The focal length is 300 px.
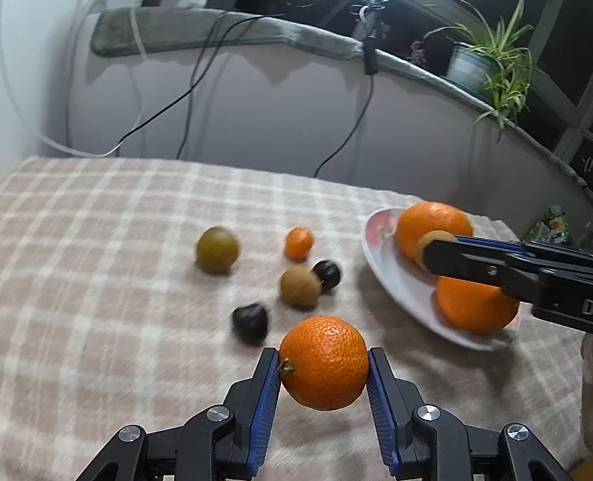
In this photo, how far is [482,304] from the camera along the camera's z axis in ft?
0.618

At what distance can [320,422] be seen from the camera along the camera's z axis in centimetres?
14.6

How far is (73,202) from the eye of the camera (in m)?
0.236

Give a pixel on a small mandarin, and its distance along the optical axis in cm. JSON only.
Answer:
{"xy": [299, 243], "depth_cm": 24.6}

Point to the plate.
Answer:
(393, 277)

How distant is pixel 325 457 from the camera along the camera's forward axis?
12.9 centimetres

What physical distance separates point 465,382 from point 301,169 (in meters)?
0.450

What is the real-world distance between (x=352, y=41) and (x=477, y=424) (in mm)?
515

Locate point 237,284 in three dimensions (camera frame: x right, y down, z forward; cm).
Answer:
(-4.4, 3.1, 21.7)

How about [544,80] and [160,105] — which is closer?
[160,105]

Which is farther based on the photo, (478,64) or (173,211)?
(478,64)

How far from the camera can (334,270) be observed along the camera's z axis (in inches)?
8.90

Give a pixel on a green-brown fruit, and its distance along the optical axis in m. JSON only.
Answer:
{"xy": [217, 250], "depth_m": 0.208}

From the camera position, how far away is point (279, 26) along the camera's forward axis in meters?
0.369

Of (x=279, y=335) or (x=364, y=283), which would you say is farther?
(x=364, y=283)

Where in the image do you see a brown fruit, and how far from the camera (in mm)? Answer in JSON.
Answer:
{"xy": [299, 288], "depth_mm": 203}

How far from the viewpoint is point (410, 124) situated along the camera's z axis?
0.510 metres

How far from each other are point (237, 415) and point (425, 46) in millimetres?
1351

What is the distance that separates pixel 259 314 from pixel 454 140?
56.0 cm

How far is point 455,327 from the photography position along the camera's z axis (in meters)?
0.215

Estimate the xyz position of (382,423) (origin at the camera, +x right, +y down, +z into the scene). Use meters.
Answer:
(0.025, 0.054, 0.075)
